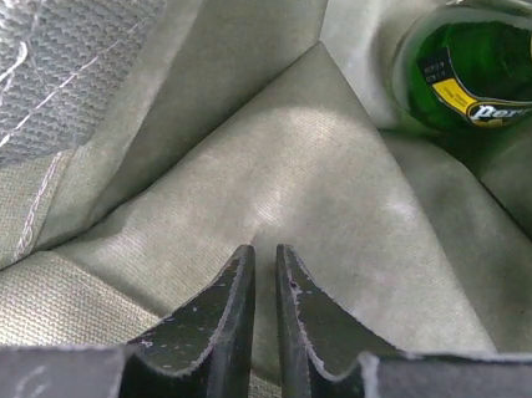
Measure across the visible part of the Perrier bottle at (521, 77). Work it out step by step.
Physical span ≈ 4.3 cm
Opposite edges: (515, 8), (525, 117)
Span in the image = √((525 - 515)² + (117 - 8)²) = 109 px
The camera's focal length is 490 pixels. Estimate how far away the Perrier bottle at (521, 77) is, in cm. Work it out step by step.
Distance = focal length · physical span / span in the image = 490 · 4.3 / 109 = 19.3 cm
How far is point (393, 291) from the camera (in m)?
0.154
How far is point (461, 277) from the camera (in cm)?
17.4
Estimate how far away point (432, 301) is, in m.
0.153
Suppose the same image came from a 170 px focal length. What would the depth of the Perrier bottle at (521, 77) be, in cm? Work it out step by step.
Distance = focal length · physical span / span in the image = 170 · 4.3 / 109 = 6.7 cm
